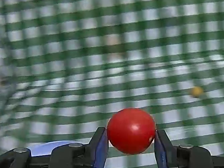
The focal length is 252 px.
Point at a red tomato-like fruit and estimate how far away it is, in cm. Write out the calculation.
Position in the image: (131, 131)
Endpoints: (130, 108), (130, 154)
Span in the image = 154 - 108 = 46 px
True span ≈ 2.7 cm
Depth = focal length * true span / span in the image = 252 * 2.7 / 46 = 14.8 cm
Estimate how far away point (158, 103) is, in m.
0.586
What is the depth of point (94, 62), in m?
0.766
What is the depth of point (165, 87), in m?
0.641
